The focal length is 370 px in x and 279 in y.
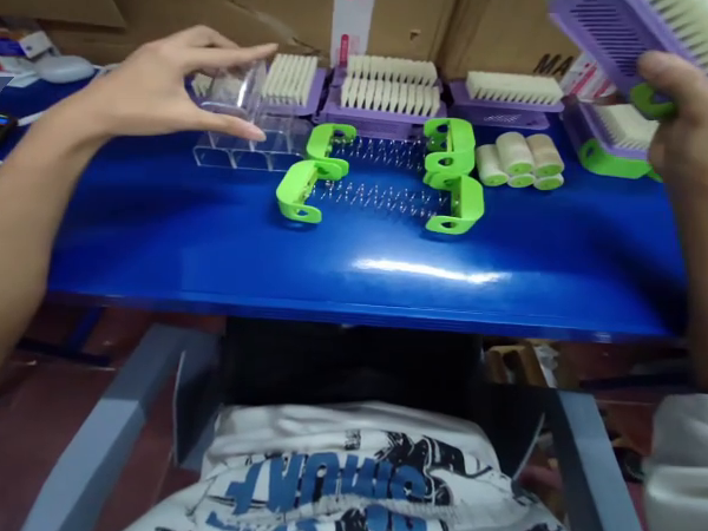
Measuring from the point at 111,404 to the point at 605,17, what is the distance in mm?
610

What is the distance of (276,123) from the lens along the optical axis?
0.363 metres

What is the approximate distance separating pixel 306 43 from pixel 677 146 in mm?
414

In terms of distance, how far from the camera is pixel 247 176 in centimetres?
35.6

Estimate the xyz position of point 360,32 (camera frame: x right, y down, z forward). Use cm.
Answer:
(0.8, -37.3, 38.8)

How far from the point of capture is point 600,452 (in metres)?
0.454

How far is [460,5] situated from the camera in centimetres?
34.7

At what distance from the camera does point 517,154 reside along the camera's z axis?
1.169ft

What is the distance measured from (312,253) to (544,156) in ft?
0.861

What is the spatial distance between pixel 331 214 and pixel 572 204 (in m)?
0.257

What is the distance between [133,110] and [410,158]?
25.7 centimetres

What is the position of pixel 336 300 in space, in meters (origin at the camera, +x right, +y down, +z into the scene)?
(-0.015, 0.035, 0.308)

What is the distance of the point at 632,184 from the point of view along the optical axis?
1.346 feet

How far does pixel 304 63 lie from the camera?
0.392 meters

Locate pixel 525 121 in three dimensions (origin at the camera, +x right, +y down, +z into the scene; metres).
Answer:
(0.218, -0.243, 0.439)

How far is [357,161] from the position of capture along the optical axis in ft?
1.223

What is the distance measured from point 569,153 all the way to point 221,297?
18.12 inches

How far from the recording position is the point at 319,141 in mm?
355
